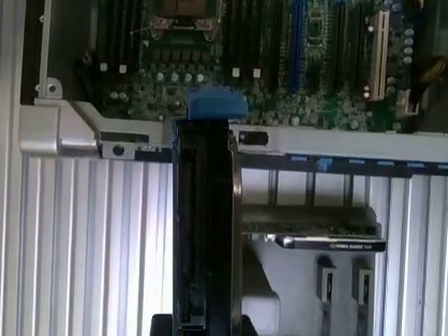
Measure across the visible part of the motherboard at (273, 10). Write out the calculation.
Real size ≈ 31.6 cm
Opposite edges: (100, 2), (408, 17)
Size in the image = √((408 − 100)² + (17 − 2)²) = 308 px
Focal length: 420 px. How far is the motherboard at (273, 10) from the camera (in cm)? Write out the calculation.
Distance from the camera = focal length × real size / size in the image = 420 × 31.6 / 308 = 43.1 cm
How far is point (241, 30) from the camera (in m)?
0.437
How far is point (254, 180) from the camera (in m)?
0.456
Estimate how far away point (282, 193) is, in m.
0.452
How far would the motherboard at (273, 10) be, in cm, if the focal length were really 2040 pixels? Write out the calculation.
Distance from the camera = focal length × real size / size in the image = 2040 × 31.6 / 308 = 209.3 cm
